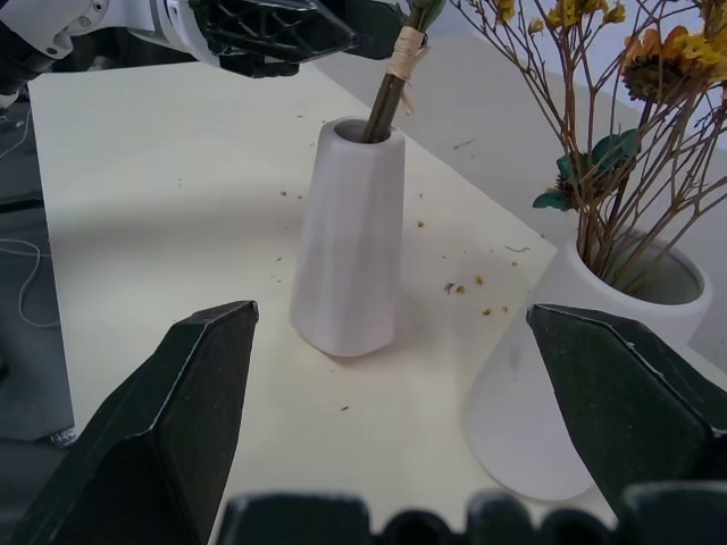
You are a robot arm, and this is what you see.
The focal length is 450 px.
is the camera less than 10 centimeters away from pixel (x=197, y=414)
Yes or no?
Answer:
Yes.
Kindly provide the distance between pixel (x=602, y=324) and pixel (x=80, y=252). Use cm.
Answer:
Roughly 39.3 centimeters in a straight line.
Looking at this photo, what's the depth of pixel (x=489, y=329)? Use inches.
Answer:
13.3 inches or so.
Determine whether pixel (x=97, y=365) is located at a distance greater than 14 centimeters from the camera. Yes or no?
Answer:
Yes.
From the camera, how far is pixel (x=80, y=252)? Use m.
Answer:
I'd estimate 0.364 meters.
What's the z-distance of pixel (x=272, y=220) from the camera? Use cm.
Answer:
It's roughly 41.7 centimeters from the lens.
